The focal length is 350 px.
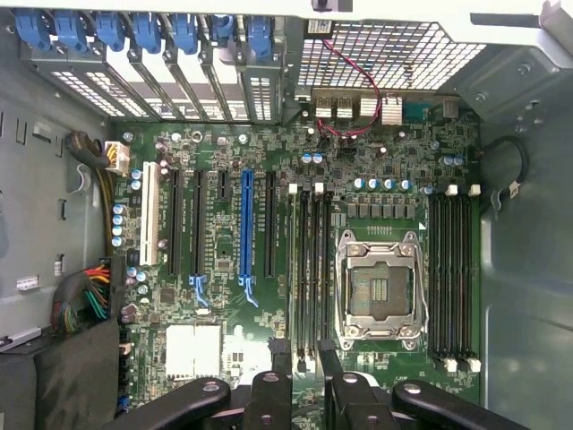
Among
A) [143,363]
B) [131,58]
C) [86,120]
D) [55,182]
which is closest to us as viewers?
[131,58]

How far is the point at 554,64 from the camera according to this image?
0.604 ft

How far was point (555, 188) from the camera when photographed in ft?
0.76

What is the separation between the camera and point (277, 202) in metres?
0.31

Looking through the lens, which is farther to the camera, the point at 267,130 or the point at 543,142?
the point at 267,130

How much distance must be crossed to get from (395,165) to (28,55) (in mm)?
274

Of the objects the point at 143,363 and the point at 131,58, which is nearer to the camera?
the point at 131,58

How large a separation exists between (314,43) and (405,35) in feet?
0.17

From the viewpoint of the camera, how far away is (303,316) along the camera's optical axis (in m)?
0.30

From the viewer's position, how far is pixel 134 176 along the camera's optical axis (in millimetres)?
298

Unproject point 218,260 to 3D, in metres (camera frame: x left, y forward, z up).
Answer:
(0.059, 0.305, -0.035)

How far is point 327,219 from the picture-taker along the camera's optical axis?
1.007 ft

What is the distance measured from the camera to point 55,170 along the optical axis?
236 millimetres

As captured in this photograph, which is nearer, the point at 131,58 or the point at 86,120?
the point at 131,58

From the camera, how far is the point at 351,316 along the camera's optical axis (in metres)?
0.30

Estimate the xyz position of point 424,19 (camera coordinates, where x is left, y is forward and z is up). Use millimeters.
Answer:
(-65, 164, 94)

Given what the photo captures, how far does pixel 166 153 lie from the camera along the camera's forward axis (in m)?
0.31

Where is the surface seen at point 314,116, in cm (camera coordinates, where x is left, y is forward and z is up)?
(-2.5, 31.0, 9.0)

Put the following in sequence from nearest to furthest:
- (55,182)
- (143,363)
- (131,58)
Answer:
(131,58) < (55,182) < (143,363)

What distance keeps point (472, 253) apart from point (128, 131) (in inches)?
12.66

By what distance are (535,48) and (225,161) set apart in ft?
0.74

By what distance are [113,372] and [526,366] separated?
12.10 inches

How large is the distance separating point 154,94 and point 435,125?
238 millimetres
